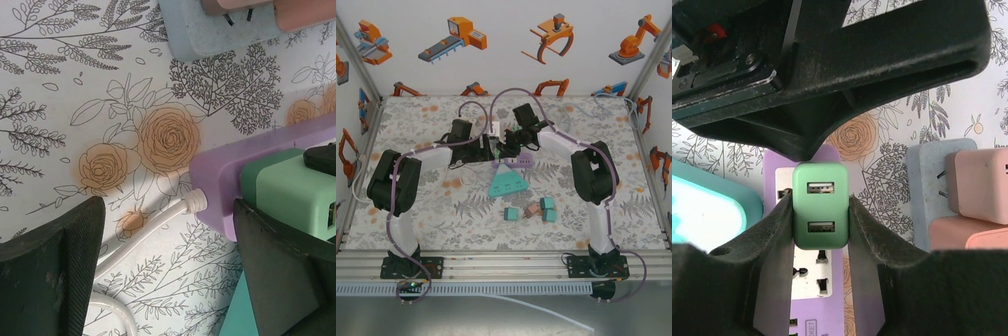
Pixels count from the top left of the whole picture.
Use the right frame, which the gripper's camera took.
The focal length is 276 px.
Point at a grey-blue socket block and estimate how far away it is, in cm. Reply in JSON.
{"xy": [929, 189], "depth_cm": 18.6}
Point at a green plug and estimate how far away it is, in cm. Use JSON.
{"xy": [820, 210], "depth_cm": 12.5}
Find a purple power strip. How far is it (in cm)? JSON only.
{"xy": [817, 280], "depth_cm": 17.5}
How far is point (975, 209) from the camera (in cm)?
15.9
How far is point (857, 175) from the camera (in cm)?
20.8
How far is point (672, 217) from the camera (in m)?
0.150
